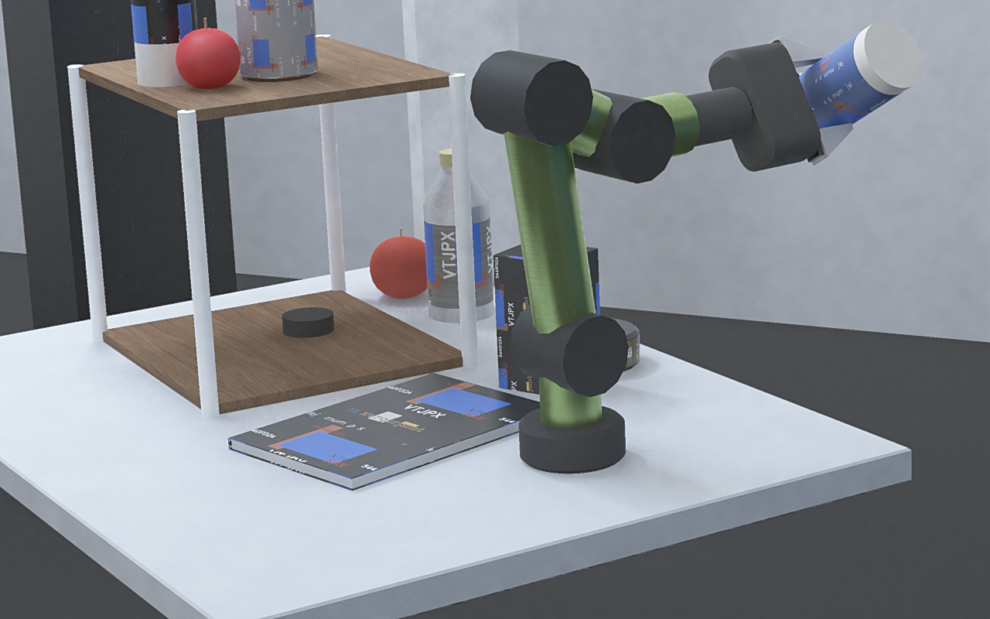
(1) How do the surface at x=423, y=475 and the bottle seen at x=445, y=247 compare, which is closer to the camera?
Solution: the surface at x=423, y=475
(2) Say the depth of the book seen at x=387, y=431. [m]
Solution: 2.09 m
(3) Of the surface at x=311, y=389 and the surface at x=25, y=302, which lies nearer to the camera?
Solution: the surface at x=311, y=389
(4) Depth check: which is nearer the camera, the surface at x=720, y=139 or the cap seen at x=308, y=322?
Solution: the surface at x=720, y=139
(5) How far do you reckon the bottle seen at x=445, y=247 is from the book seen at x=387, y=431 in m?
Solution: 0.39 m
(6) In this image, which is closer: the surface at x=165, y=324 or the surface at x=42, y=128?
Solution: the surface at x=165, y=324
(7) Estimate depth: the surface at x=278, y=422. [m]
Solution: 2.12 m
